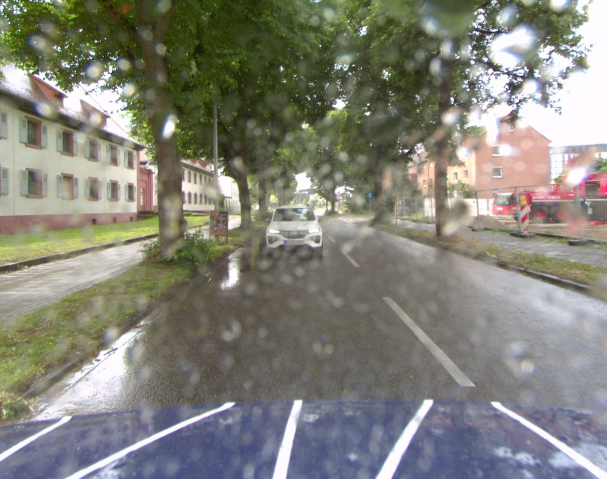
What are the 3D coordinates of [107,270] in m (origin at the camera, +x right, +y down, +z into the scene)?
(-4.67, 0.71, 9.19)

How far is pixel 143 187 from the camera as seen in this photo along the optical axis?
38447 mm

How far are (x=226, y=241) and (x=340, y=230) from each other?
899 cm

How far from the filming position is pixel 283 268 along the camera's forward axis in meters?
9.87

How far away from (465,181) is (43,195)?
47365 mm

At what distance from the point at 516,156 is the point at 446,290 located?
159ft

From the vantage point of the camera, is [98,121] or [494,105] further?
[98,121]

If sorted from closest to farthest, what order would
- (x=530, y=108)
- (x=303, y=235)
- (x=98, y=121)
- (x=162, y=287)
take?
(x=162, y=287), (x=303, y=235), (x=530, y=108), (x=98, y=121)

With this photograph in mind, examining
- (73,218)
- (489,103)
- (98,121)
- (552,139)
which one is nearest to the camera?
(489,103)

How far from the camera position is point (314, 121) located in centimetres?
3095

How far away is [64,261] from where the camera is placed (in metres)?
10.3

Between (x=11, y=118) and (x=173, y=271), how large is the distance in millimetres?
18473

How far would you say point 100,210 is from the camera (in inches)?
1146

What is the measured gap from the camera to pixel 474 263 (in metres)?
10.8

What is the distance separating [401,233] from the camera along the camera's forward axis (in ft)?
63.6

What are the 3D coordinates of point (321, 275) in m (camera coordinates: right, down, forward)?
(0.41, 0.78, 8.95)

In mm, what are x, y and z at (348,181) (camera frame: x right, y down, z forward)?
(7070, -9411, 61039)

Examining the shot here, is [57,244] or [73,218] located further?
[73,218]

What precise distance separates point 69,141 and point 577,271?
93.4 ft

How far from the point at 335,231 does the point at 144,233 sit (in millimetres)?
10077

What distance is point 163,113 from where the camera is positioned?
7724 millimetres

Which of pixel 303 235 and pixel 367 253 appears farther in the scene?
pixel 367 253

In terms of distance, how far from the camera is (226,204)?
7689 centimetres
